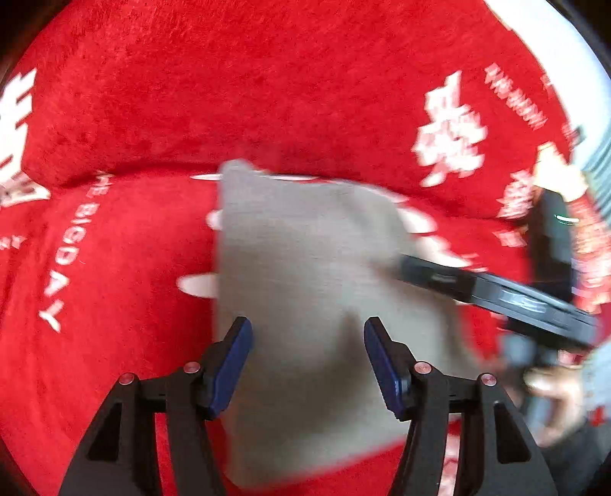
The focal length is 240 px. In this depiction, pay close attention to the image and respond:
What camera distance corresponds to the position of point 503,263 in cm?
39.8

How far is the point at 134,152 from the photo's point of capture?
0.215 m

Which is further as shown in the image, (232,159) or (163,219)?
(232,159)

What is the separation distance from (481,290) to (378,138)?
25.9 centimetres

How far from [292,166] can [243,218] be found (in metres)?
0.136

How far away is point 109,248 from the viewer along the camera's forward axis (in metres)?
0.193

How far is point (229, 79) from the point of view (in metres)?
0.193

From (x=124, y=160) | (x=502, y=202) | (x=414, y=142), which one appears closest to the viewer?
(x=124, y=160)

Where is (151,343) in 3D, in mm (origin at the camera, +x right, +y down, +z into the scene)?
(-126, 68, 152)

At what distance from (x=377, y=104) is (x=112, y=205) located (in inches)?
15.06

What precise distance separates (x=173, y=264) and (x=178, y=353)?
89 millimetres

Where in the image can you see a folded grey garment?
(306, 267)

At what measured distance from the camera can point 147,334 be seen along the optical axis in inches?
6.12

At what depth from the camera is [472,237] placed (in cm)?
42.7

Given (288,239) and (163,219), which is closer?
(288,239)

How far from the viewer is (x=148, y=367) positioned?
139mm

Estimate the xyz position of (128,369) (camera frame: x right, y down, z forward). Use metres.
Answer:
(-0.142, 0.086, 0.131)

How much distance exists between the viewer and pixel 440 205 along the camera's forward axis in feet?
1.342
